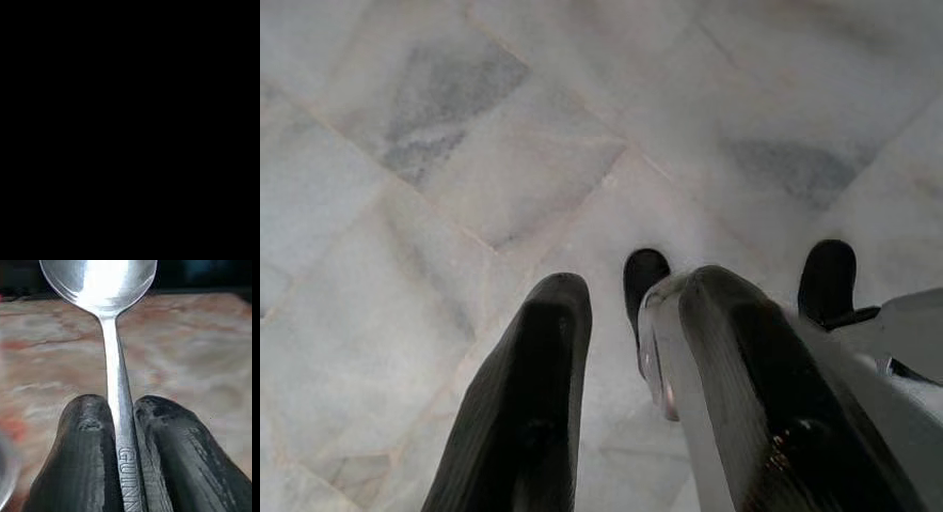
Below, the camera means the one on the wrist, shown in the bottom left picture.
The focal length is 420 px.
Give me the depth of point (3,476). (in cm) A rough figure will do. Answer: around 23 cm
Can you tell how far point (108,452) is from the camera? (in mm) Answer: around 72 mm
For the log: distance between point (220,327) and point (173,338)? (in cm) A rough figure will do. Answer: around 10 cm
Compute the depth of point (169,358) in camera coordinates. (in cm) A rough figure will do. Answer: around 54 cm
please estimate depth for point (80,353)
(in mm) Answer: around 564 mm
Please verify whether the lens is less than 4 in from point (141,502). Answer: yes
